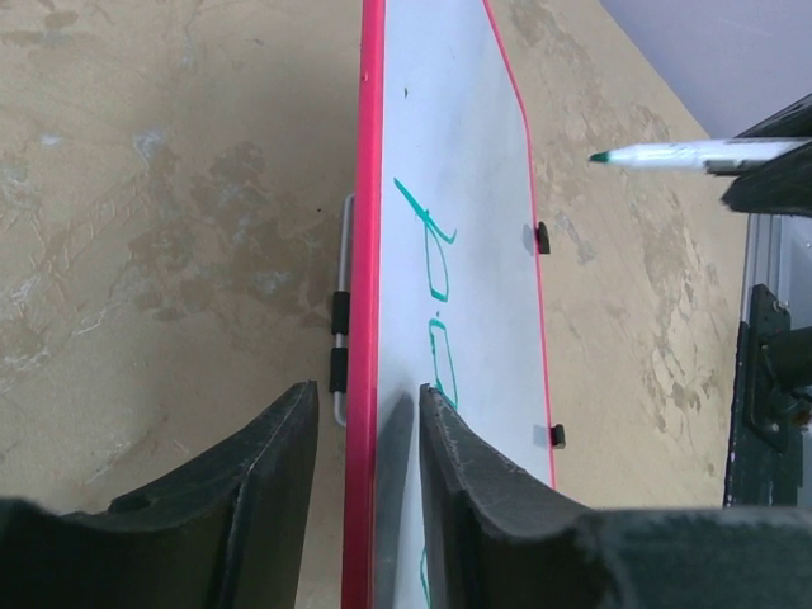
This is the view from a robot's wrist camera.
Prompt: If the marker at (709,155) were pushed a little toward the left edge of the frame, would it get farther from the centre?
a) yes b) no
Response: b

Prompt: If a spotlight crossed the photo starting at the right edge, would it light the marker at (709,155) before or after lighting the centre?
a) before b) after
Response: a

